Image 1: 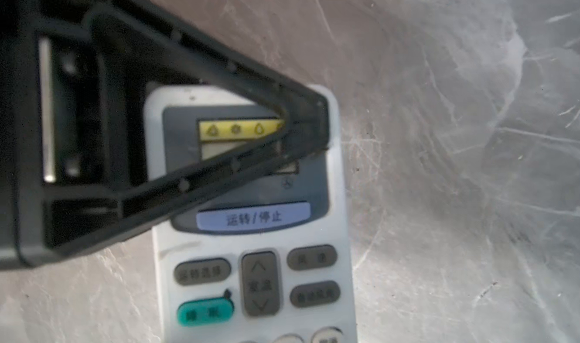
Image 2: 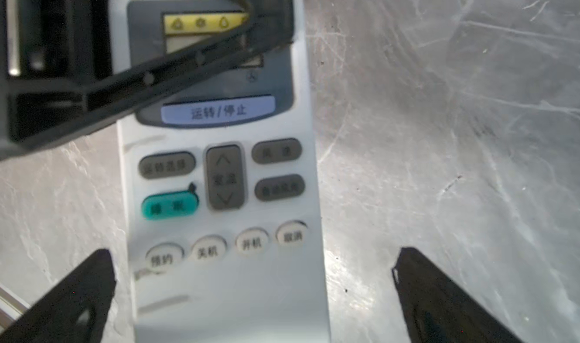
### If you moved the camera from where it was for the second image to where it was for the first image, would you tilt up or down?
up

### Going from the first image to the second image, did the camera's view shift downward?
yes

